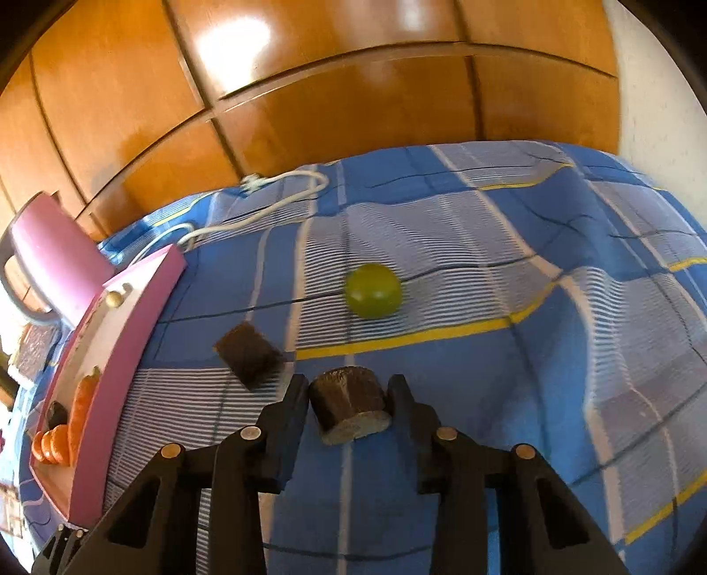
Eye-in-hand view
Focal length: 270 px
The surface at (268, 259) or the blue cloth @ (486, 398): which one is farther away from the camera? I think the surface at (268, 259).
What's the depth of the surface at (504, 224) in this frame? 18.6 centimetres from the camera.
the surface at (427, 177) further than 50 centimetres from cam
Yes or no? No
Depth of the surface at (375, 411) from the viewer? Looks like 9.9 centimetres.
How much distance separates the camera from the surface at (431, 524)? About 7.9 centimetres.
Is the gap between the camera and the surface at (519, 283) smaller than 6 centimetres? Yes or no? No
